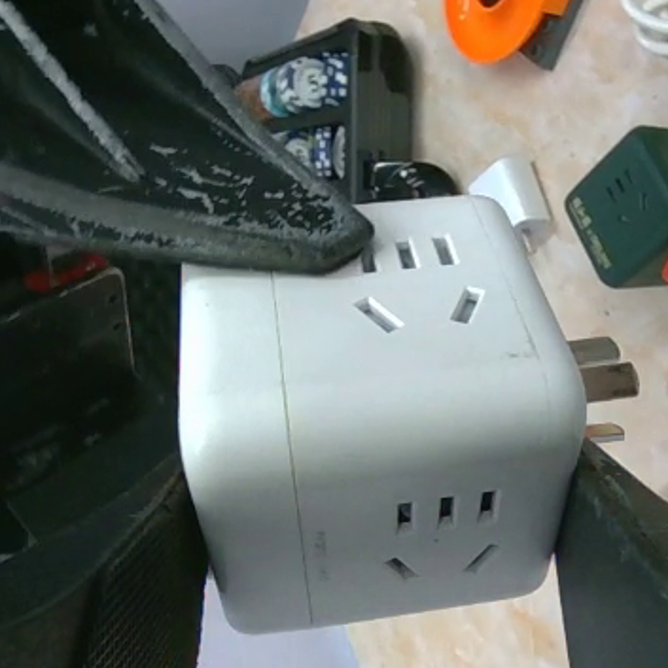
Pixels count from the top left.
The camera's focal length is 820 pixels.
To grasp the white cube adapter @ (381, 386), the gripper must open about six centimetres.
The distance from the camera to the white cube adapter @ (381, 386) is eleven centimetres.
